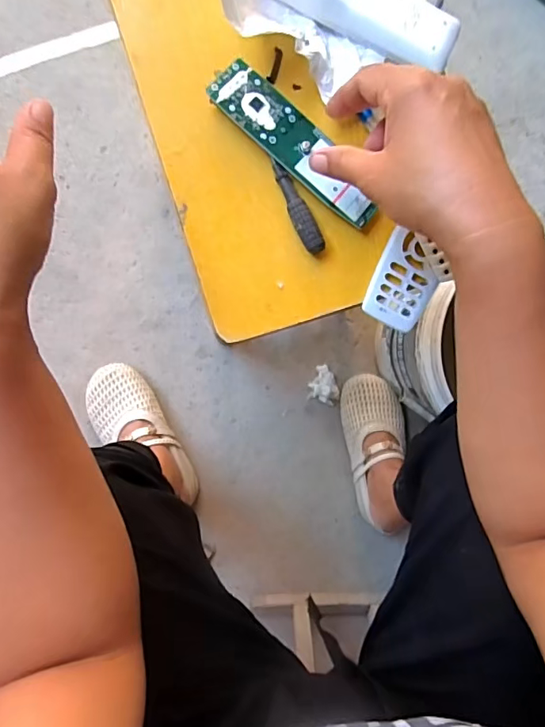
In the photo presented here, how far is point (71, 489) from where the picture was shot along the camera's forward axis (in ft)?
0.826

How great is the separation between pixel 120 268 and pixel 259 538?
0.495 m

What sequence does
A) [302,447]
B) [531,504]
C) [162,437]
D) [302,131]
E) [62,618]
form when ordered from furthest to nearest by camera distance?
1. [302,447]
2. [162,437]
3. [302,131]
4. [531,504]
5. [62,618]

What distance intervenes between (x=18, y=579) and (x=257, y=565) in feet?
2.086

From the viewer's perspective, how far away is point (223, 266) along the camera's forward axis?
1.234 feet

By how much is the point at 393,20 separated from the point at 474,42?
2.024ft

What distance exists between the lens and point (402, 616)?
440mm

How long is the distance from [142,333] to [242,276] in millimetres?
455

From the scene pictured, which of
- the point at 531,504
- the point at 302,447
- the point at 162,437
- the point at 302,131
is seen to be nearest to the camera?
the point at 531,504

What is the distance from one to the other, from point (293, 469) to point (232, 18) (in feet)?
2.116

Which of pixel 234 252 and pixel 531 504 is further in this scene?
pixel 234 252

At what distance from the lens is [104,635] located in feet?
0.875

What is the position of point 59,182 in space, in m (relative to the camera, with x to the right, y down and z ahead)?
(-0.329, -0.280, 0.768)

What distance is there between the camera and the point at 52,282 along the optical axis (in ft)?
2.496

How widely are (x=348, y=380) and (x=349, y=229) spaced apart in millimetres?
459

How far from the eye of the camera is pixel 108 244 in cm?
78.4

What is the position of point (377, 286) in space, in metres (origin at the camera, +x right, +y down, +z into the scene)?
(0.081, -0.059, 0.381)

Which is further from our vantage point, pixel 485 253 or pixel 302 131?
pixel 302 131

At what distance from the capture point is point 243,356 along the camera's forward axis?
0.811m

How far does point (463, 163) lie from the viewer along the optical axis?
0.839 ft

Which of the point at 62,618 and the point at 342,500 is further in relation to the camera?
the point at 342,500

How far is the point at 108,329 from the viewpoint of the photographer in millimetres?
785

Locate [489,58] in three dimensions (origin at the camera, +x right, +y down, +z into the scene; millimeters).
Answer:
(371, -521, 850)
